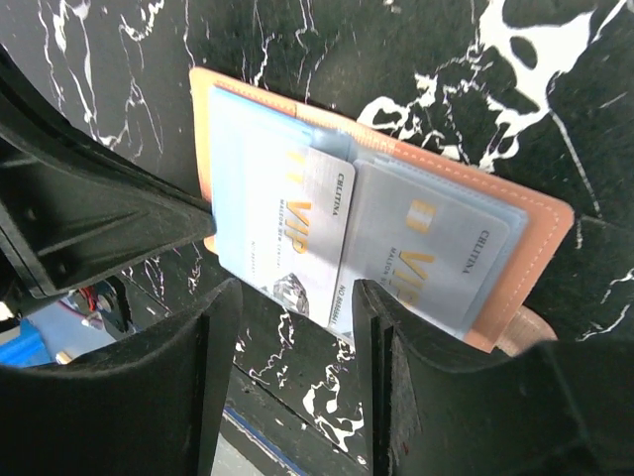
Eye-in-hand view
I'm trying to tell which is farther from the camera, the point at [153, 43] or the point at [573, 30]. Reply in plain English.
Between the point at [153, 43] and the point at [573, 30], the more distant from the lens is the point at [153, 43].
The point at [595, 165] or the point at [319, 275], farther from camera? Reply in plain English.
Of the pair the point at [595, 165] and the point at [319, 275], the one farther out is the point at [319, 275].
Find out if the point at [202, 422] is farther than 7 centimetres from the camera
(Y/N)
Y.
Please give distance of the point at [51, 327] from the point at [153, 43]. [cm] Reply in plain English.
The Euclidean distance from the point at [51, 327] to the point at [153, 43] measures 60.1 centimetres.
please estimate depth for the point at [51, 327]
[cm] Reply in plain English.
From the lens, the point at [51, 327] is about 61.8 centimetres away.
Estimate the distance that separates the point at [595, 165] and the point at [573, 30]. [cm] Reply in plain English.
The Euclidean distance from the point at [595, 165] to the point at [573, 30] measures 3.5 centimetres.
